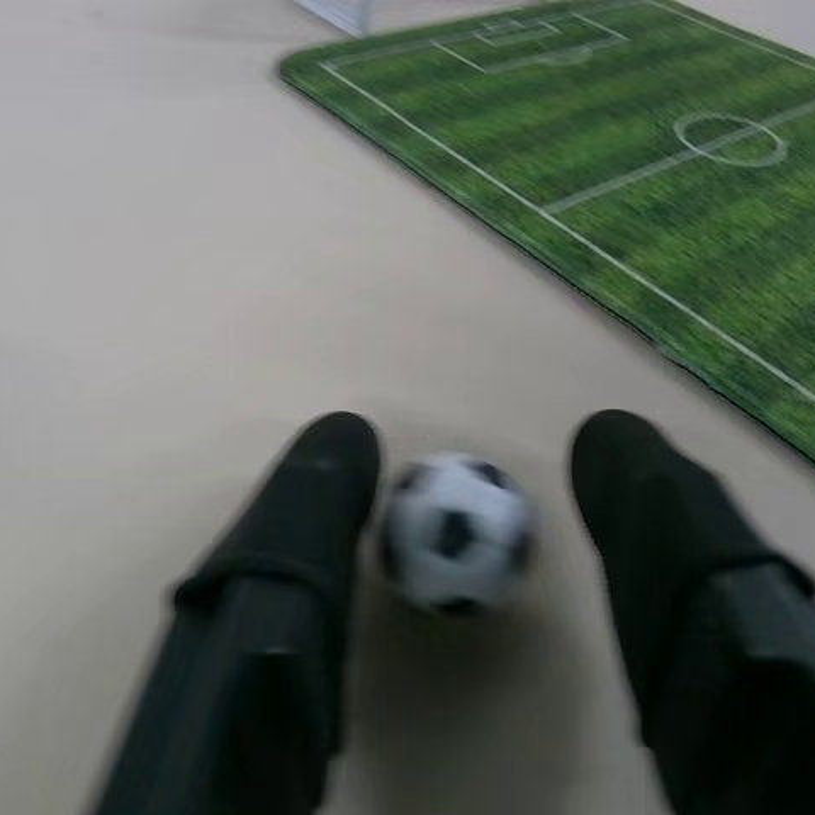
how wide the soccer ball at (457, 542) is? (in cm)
Somewhere near 2.2 centimeters.
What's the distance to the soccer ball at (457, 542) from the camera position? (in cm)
It's roughly 9.6 centimeters from the lens.
